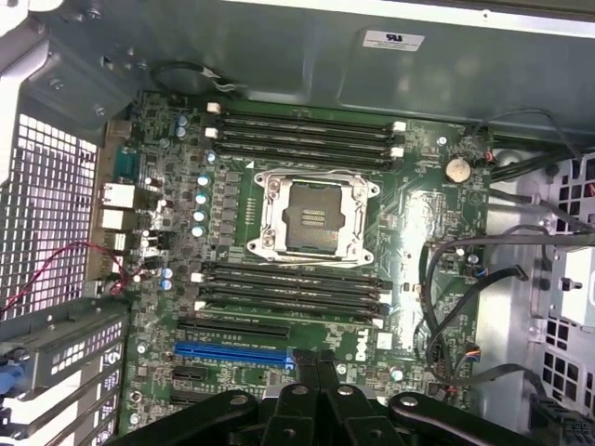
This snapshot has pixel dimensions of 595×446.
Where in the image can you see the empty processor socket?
[314, 218]

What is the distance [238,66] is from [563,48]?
0.19m

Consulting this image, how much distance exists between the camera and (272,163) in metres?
0.31

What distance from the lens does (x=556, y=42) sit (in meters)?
0.17

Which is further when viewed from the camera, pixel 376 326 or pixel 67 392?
pixel 376 326

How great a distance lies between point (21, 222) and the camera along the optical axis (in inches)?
7.90

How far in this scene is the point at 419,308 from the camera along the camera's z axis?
302mm

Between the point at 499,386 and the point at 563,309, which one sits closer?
the point at 563,309

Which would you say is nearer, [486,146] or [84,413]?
[84,413]

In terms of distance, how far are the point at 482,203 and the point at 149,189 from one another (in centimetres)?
28.0

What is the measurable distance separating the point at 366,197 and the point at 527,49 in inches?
5.80

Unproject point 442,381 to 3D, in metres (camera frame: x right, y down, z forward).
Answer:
(0.118, 0.124, 0.293)

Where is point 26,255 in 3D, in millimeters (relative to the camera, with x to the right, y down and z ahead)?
(-155, 16, 207)

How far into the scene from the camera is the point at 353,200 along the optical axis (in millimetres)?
301

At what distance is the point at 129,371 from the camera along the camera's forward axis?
30.4cm

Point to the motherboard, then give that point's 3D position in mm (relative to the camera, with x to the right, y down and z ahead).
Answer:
[418,215], at (102, -10, 304)

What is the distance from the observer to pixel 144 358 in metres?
0.30

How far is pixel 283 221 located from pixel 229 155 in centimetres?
7.1

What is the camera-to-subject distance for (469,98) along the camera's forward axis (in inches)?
10.19
